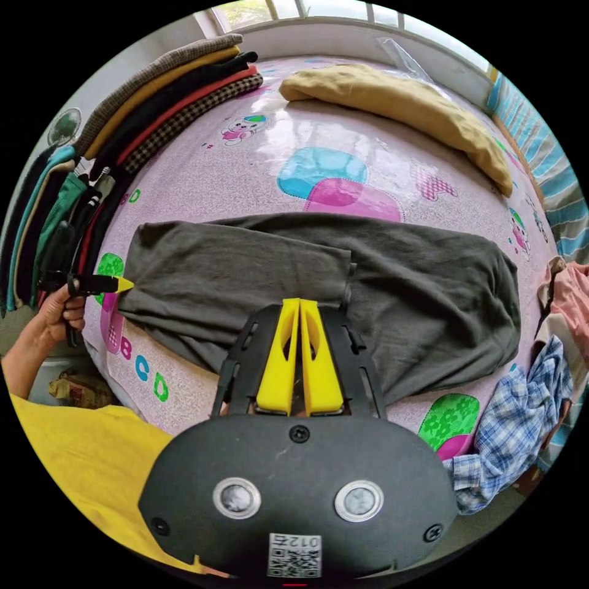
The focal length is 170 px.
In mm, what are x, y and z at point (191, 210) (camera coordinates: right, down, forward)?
(-208, -176, 276)

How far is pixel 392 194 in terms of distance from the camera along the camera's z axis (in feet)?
0.770

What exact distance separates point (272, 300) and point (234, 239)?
10.8 cm

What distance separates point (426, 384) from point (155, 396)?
0.444 m

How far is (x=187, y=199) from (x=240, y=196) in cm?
13.3

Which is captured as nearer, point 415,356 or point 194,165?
point 415,356

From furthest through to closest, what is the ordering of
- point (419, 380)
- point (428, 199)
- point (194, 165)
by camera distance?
point (194, 165), point (428, 199), point (419, 380)

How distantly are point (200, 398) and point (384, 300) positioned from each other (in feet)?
1.012

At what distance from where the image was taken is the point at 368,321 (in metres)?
0.201

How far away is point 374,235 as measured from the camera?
0.218m

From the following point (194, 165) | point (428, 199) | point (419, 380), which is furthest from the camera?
point (194, 165)

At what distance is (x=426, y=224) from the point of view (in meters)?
0.221

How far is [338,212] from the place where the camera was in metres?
0.240

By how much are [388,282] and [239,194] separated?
284mm

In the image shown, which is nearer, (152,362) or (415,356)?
(415,356)

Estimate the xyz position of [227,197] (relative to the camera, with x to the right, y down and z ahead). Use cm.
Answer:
(-12.6, -18.7, 26.9)

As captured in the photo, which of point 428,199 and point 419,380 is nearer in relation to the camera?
point 419,380

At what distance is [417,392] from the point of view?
0.173 metres

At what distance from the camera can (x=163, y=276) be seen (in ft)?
0.774

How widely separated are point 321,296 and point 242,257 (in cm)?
12.0

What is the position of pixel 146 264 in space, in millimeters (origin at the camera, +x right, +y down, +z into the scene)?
(-275, -63, 242)

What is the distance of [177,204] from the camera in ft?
0.936

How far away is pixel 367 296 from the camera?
208 millimetres
